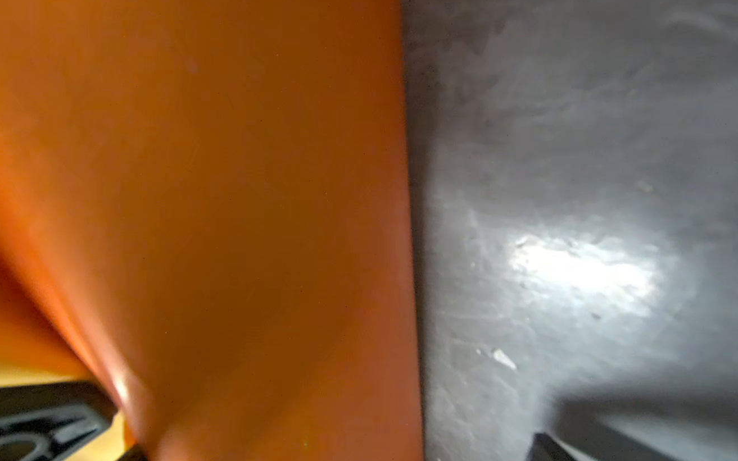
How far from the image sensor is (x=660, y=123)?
0.205 feet

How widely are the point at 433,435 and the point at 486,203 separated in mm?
84

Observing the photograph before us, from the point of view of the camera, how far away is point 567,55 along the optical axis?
0.066 m

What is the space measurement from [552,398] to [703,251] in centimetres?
4.6

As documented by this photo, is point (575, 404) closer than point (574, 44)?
No

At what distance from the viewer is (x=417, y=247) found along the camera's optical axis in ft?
0.335

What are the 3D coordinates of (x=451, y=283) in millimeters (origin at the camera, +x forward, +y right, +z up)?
(99, 21, -13)

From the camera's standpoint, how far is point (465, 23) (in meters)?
0.073

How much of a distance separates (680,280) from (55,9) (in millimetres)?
104

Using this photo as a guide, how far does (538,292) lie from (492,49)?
0.048m

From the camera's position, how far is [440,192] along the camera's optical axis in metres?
0.091

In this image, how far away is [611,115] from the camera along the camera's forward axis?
0.216ft

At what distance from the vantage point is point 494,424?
10.9 centimetres

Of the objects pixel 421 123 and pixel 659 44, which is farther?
pixel 421 123

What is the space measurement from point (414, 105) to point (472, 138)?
1.5 cm

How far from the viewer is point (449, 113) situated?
0.082m

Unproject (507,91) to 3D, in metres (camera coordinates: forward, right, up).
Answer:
(0.074, 0.025, 0.024)

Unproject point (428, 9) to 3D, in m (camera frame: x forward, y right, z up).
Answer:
(0.077, 0.011, 0.040)

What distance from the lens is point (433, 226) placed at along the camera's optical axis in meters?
0.096
